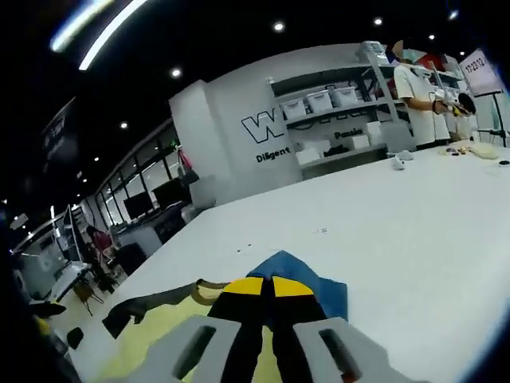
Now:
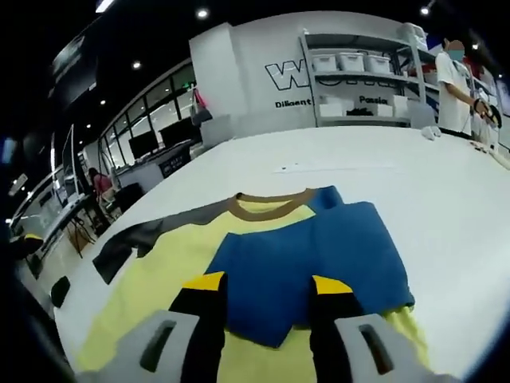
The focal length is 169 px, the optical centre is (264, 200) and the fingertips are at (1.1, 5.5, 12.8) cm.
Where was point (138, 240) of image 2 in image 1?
[134, 311]
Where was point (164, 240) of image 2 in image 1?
[150, 314]
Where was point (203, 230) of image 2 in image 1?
[175, 309]
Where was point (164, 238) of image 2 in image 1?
[150, 312]
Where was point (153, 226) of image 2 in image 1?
[143, 301]
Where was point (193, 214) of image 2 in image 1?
[170, 294]
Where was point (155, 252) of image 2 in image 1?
[146, 321]
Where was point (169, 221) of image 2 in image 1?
[152, 299]
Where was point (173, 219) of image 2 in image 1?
[155, 297]
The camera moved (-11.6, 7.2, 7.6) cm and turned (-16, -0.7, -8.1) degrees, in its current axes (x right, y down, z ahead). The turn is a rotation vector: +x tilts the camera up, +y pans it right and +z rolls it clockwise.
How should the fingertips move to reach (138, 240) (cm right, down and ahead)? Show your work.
Same point in image 1: (134, 311)
Lens distortion: too large to triangulate
Depth by eye: about 22.9 cm
Right of the camera: about -22.3 cm
Down from the camera: about 7.1 cm
Offset = (right, down, depth) - fingertips = (-22.3, 7.1, 22.9) - (1.1, 5.5, 12.8) = (-23.4, 1.6, 10.1) cm
If I closed now, would that point be between the fingertips? no
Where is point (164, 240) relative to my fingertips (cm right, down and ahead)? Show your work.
Same point in image 1: (150, 314)
Lens distortion: too large to triangulate
Depth by eye: about 20.8 cm
Right of the camera: about -14.5 cm
Down from the camera: about 5.8 cm
Offset = (right, down, depth) - fingertips = (-14.5, 5.8, 20.8) - (1.1, 5.5, 12.8) = (-15.6, 0.3, 8.0) cm
If I closed now, would that point be between the fingertips? no
